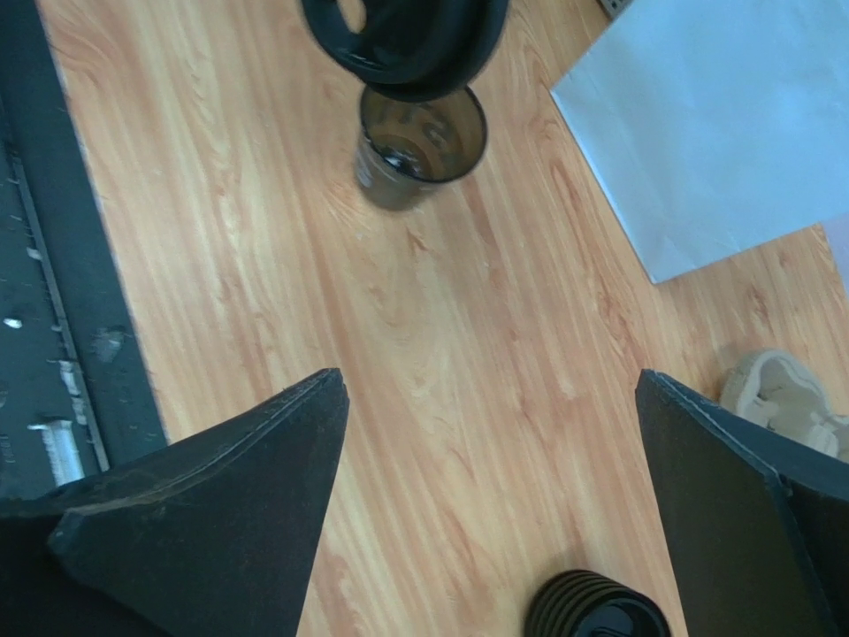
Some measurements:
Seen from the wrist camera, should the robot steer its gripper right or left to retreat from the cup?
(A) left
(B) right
(B)
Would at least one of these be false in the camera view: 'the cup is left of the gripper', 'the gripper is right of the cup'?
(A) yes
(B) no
(B)
